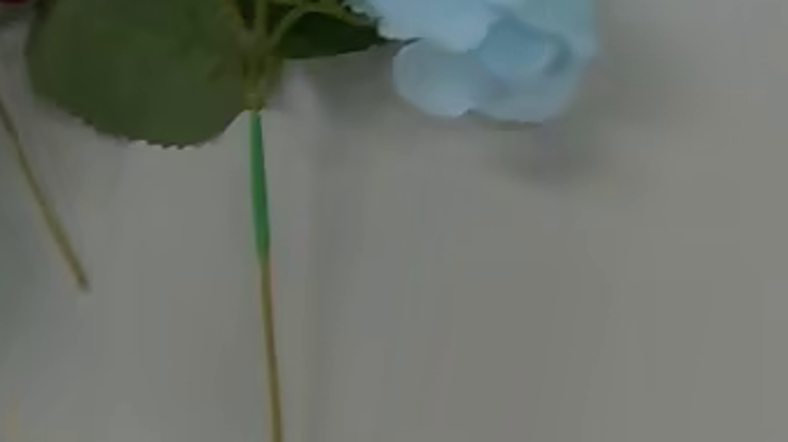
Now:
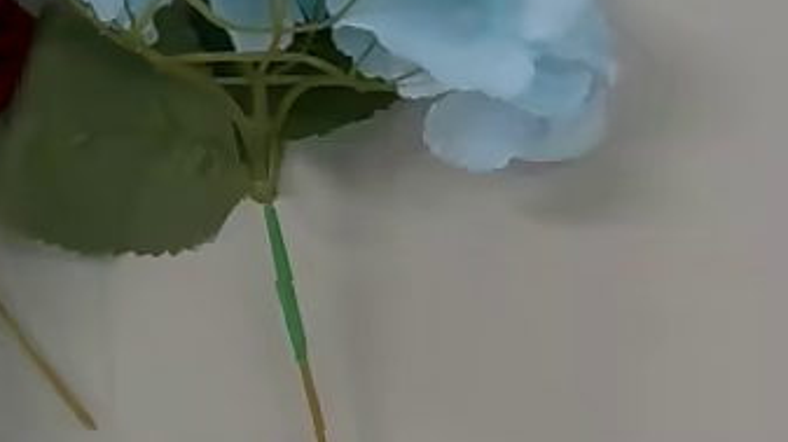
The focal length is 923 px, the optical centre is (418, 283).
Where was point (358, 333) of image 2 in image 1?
[324, 247]
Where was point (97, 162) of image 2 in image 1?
[124, 49]
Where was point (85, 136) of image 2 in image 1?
[117, 23]
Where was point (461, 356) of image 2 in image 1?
[410, 286]
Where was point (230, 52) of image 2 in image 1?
out of view
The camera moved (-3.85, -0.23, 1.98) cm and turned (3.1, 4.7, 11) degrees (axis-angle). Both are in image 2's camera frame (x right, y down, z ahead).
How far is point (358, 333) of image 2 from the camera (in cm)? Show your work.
In image 1: (324, 247)
Lens distortion: small
Corrected for the turn = (324, 247) rotated by (-3.1, -4.7, -11) degrees = (247, 323)
Parallax in x = 247 - 358 = -111 px
Pixels from centre = 247 - 418 = -171 px
Depth = (focal length * move right - pixels from centre * move ahead) / parallax = (923 * (-3.85) - (-171) * 1.98) / (-111) = (-3553.55 - (-338.58)) / (-111) = -3214.97 / (-111) = 29.0 cm
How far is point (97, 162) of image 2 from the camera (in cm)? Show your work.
In image 1: (124, 49)
Lens distortion: small
Corrected for the turn = (124, 49) rotated by (-3.1, -4.7, -11) degrees = (6, 163)
Parallax in x = 6 - 97 = -91 px
Pixels from centre = 6 - 418 = -412 px
Depth = (focal length * move right - pixels from centre * move ahead) / parallax = (923 * (-3.85) - (-412) * 1.98) / (-91) = (-3553.55 - (-815.76)) / (-91) = -2737.79 / (-91) = 30.1 cm
